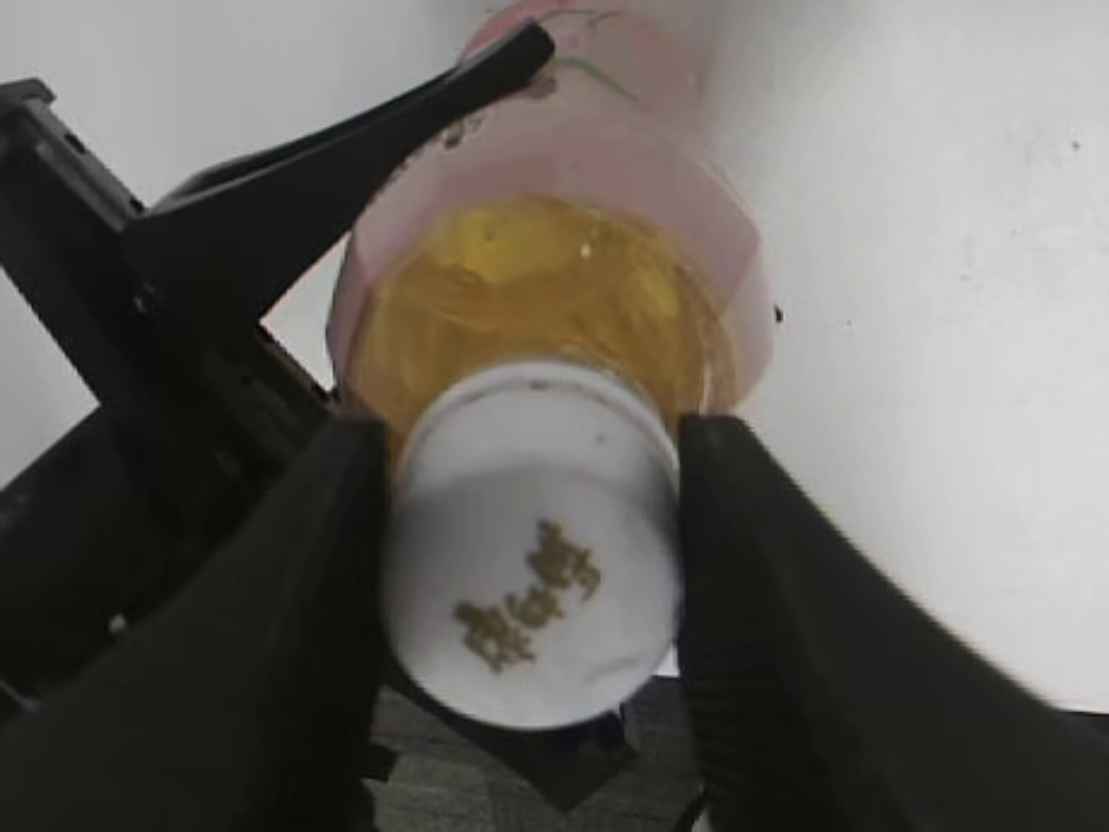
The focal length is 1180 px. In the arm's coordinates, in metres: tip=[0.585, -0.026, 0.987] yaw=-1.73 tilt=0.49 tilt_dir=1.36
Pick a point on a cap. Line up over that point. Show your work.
Cap: pixel (531, 553)
Where the gripper would land: (536, 503)
Gap right in the picture ≈ 0.004 m
Gap up in the picture ≈ 0.002 m
Picture right, in the arm's axes = (cos(yaw), sin(yaw)) = (cos(-1.73), sin(-1.73)) = (-0.159, -0.987)
Picture up, in the arm's axes = (-sin(yaw), cos(yaw)) = (0.987, -0.159)
Move = gap right × picture right + gap up × picture up = 0.004 × (-0.159, -0.987) + 0.002 × (0.987, -0.159) = (0.001, -0.004) m
Goal = tip + move = (0.585, -0.026) + (0.001, -0.004) = (0.586, -0.030) m
Length of the move = √(0.001² + (-0.004)²) = 0.004 m
Already lined up (within 0.02 m)? 0.004 < 0.02, so yes
